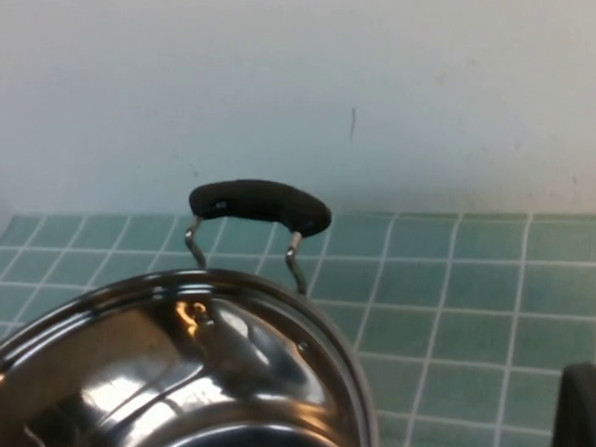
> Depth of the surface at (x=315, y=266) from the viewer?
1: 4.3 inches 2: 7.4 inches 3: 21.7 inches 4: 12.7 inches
3
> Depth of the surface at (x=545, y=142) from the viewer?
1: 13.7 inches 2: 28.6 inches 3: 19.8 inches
3
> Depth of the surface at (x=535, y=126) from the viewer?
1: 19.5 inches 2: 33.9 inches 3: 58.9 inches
1
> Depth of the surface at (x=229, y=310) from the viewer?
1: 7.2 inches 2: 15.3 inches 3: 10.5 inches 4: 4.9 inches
2
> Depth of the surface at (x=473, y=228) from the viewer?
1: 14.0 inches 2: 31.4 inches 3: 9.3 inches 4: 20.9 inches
4
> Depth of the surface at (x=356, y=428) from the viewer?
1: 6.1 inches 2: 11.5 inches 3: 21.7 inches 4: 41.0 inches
2
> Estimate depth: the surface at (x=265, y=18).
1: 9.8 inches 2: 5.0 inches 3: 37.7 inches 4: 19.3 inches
4
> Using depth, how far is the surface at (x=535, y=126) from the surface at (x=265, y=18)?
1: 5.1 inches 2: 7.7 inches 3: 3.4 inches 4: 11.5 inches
2
